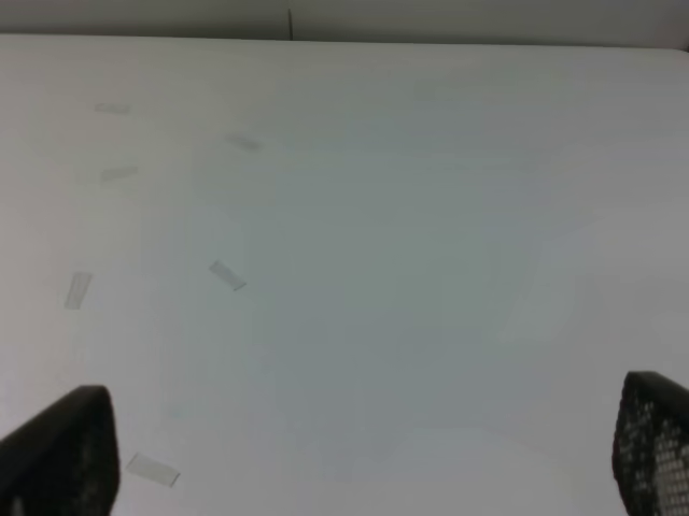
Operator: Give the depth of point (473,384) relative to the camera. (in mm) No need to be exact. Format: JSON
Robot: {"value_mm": 424}
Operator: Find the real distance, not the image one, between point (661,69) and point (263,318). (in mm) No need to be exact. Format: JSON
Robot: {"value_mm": 475}
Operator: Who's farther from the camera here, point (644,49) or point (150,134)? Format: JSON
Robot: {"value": "point (644,49)"}
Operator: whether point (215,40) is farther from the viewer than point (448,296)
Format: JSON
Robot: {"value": true}
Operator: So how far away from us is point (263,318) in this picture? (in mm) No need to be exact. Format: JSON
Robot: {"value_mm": 455}
